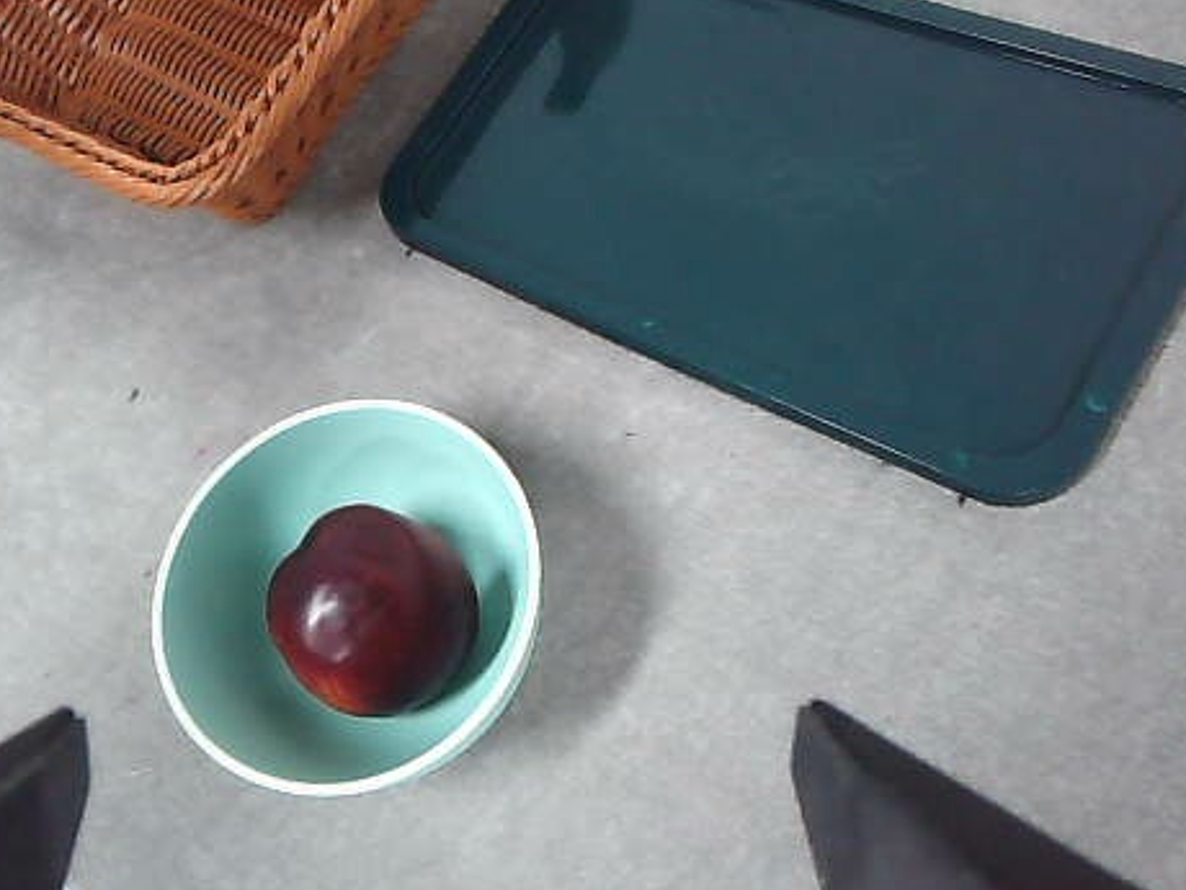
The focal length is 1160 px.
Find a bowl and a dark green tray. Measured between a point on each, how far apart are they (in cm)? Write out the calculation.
Bowl: at (217, 674), depth: about 37.1 cm
Dark green tray: at (834, 187), depth: about 40.2 cm
Gap across the image: about 26.3 cm
Depth gap = 40.2 - 37.1 = 3.1 cm
Distance = sqrt(gap across the image^2 + depth gap^2) = sqrt(26.3^2 + 3.1^2) = 26.5 cm
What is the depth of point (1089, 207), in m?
0.372
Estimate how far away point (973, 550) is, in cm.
34.4
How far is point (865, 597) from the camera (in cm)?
34.8
